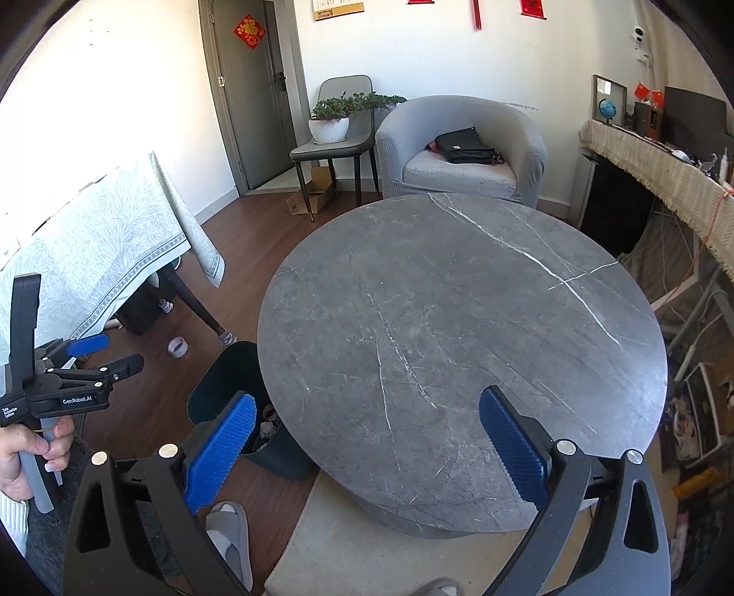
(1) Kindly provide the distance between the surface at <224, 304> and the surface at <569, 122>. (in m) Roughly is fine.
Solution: 2.05 m
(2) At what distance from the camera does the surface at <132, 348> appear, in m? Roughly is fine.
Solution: 0.98 m
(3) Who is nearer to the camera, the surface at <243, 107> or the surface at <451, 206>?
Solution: the surface at <451, 206>
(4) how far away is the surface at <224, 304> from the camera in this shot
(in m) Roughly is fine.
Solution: 1.12 m
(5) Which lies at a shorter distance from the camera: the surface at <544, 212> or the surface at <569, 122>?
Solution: the surface at <569, 122>
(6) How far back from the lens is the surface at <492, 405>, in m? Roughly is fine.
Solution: 0.10 m
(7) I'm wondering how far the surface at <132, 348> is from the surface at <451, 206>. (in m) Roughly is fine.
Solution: 1.40 m
